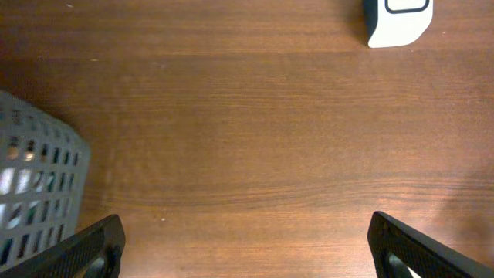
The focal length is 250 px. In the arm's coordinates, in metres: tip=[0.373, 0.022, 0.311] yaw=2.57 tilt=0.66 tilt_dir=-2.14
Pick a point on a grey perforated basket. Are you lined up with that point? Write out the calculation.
Grey perforated basket: at (45, 154)
Where the gripper would land if lowered vertically: (247, 200)
Gap right in the picture ≈ -0.250 m
Gap up in the picture ≈ 0.057 m
Picture right, in the arm's axes = (cos(yaw), sin(yaw)) = (cos(2.57), sin(2.57)) = (-0.841, 0.541)
Picture up, in the arm's axes = (-sin(yaw), cos(yaw)) = (-0.541, -0.841)
Move = gap right × picture right + gap up × picture up = -0.250 × (-0.841, 0.541) + 0.057 × (-0.541, -0.841) = (0.179, -0.183) m
Target = tip + move = (0.373, 0.022) + (0.179, -0.183) = (0.552, -0.161) m
Length of the move = √(0.179² + (-0.183)²) = 0.256 m
Lined up (within 0.02 m)? 0.256 ≥ 0.02, so no
